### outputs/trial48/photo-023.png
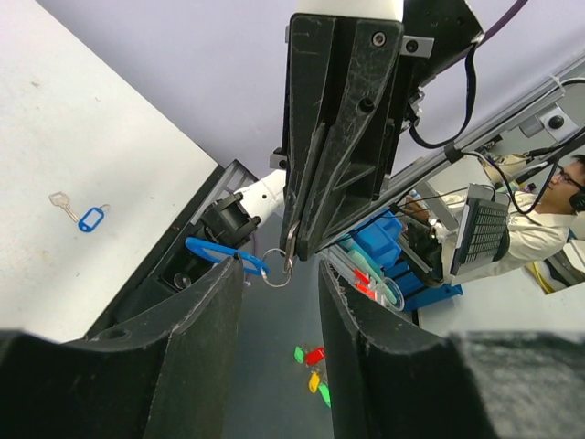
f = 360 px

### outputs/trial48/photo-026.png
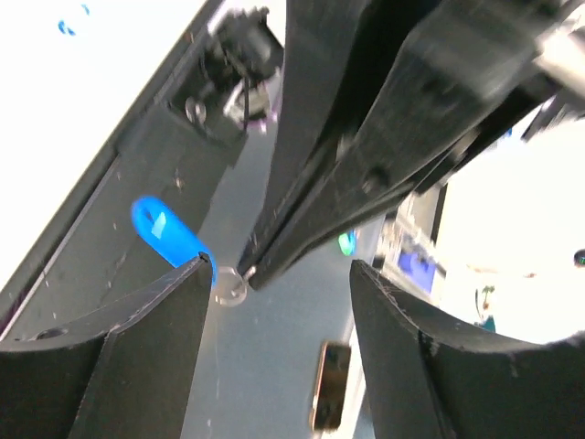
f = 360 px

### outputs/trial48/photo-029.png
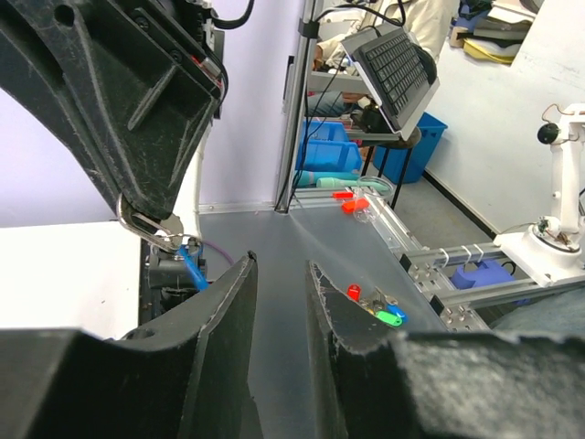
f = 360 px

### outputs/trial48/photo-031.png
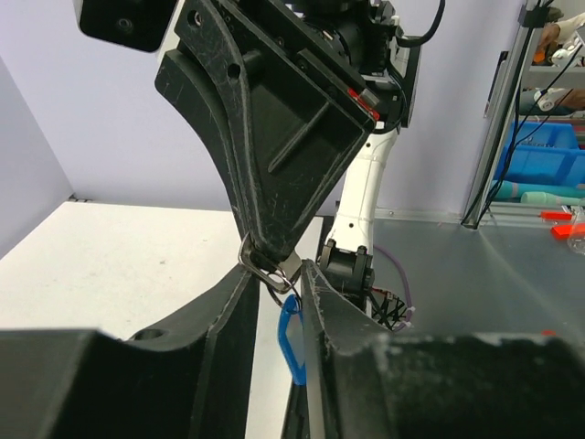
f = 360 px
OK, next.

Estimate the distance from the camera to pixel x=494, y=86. 609 mm
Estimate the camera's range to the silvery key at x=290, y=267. 130 mm
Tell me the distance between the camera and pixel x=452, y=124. 678 mm
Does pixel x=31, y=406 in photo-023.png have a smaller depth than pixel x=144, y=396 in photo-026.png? yes
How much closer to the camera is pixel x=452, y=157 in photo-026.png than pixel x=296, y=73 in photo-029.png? 546 mm
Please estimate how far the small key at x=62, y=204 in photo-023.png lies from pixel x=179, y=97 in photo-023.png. 390 mm
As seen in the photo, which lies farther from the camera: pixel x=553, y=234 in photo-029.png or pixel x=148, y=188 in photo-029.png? pixel x=553, y=234 in photo-029.png
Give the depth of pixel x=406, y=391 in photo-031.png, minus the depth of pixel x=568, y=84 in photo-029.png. -1825 mm
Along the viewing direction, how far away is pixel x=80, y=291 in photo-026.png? 397 mm
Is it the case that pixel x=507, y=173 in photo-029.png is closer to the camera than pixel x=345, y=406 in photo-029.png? no
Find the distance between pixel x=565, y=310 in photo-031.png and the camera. 590 mm
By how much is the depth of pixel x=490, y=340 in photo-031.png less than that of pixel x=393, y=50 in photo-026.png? 55 mm
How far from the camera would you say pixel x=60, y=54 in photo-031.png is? 756 mm
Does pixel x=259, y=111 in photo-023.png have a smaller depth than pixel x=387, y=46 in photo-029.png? no
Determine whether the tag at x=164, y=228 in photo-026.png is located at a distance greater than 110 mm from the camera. yes
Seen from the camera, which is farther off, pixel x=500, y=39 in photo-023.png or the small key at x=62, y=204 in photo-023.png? pixel x=500, y=39 in photo-023.png
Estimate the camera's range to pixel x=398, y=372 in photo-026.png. 83 mm
